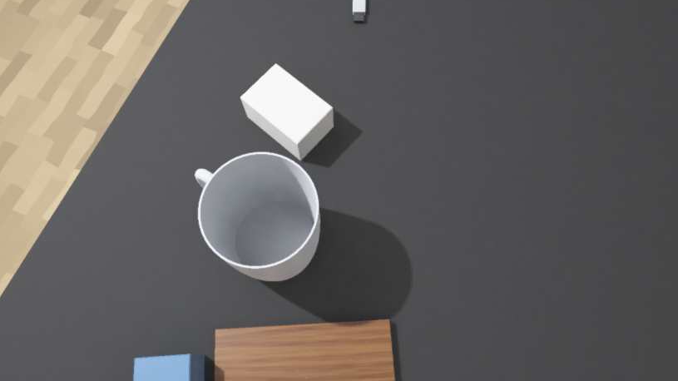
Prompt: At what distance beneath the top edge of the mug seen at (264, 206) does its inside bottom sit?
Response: About 4.4 inches

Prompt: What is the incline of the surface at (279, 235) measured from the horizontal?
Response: About 0°

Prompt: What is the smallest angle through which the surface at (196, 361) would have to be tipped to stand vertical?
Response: About 0°

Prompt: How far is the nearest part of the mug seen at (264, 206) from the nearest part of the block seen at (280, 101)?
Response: About 1.7 inches

